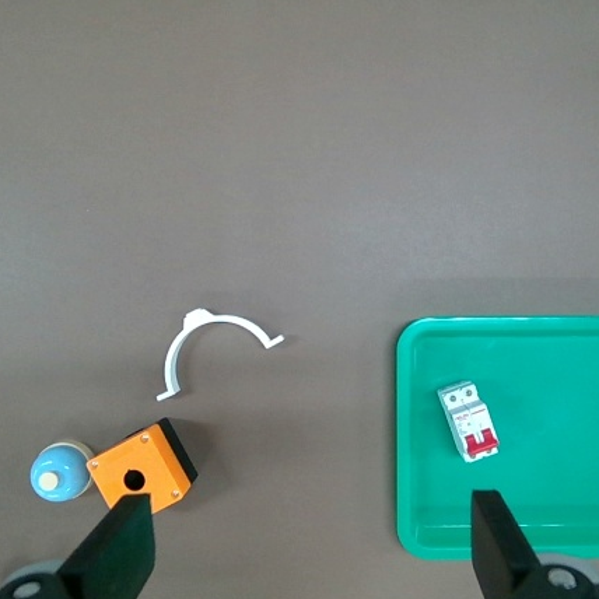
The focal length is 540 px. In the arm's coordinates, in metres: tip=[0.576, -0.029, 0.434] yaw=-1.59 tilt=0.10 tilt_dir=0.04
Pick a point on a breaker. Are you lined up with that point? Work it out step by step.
Breaker: at (469, 421)
Spot straight below the gripper: (337, 353)
Offset right in the picture ~ 0.132 m
Offset up in the picture ~ -0.064 m
Picture right, in the arm's axes = (cos(yaw), sin(yaw)) = (cos(-1.59), sin(-1.59)) = (-0.019, -1.000)
Picture up, in the arm's axes = (-sin(yaw), cos(yaw)) = (1.000, -0.019)
Move = offset right * picture right + offset up * picture up = 0.132 * (-0.019, -1.000) + (-0.064) * (1.000, -0.019) = (-0.067, -0.131) m
Target = tip + move = (0.576, -0.029) + (-0.067, -0.131) = (0.509, -0.160) m
Distance to move = sqrt((-0.067)**2 + (-0.131)**2) = 0.147 m
Lined up (within 0.02 m)? 0.147 >= 0.02, so no
